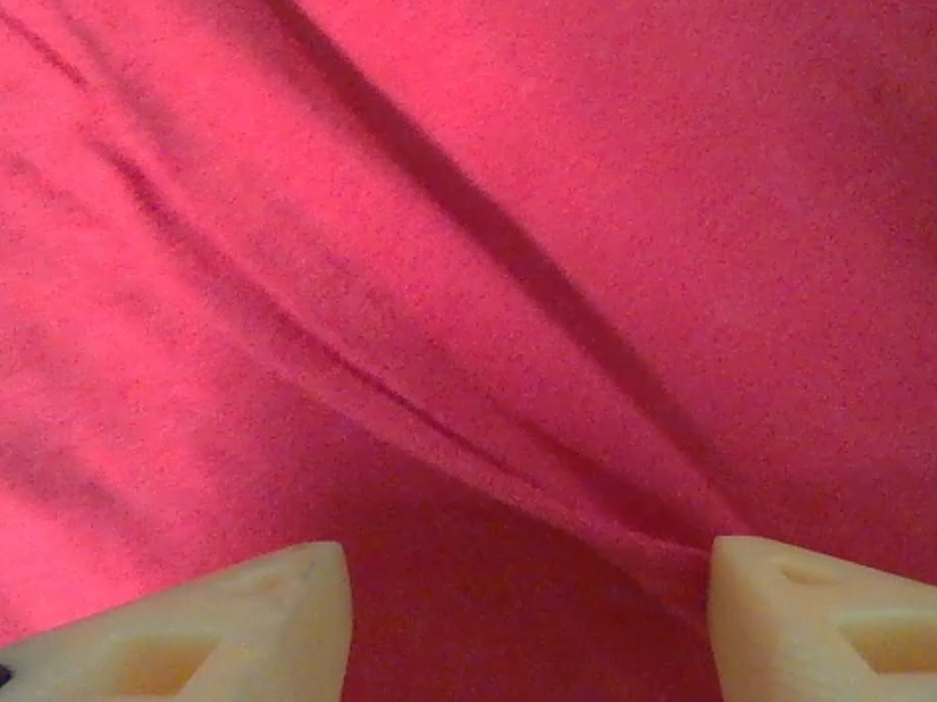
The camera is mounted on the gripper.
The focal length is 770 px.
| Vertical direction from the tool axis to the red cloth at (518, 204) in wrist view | Up |
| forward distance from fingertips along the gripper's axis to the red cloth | 3 cm |
